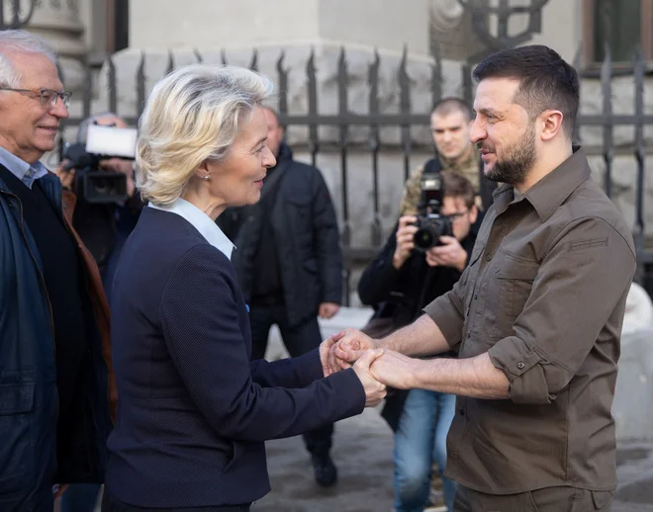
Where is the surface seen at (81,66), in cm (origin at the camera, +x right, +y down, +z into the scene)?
(-219, -169, 923)

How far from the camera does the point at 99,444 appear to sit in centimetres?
346

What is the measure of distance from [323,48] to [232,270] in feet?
16.4

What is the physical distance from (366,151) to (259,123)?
4.96 metres

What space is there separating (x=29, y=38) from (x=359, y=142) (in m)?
4.12

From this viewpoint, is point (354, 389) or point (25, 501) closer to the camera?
point (354, 389)

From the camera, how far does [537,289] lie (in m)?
2.41

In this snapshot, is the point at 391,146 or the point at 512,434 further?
the point at 391,146

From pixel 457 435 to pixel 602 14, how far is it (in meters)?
7.70

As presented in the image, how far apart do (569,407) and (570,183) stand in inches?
21.7

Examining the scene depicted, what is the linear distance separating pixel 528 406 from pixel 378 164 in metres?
5.09

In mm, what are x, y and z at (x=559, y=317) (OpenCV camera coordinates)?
(532, 141, 2361)

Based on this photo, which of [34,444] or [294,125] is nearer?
[34,444]

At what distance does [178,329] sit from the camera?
2.29 metres

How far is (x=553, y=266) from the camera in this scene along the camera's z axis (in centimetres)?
240

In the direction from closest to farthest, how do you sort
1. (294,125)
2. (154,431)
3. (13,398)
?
(154,431) < (13,398) < (294,125)

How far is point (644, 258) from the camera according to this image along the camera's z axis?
650 cm

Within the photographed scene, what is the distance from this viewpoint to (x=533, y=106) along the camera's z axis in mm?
2549

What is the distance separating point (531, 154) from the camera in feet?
8.46

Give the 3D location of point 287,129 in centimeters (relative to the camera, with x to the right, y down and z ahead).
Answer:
(-27, -88, 719)

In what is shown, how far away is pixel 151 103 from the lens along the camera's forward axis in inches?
97.3

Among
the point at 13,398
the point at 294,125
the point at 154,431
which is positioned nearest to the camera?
the point at 154,431

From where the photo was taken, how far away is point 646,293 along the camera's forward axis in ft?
22.2
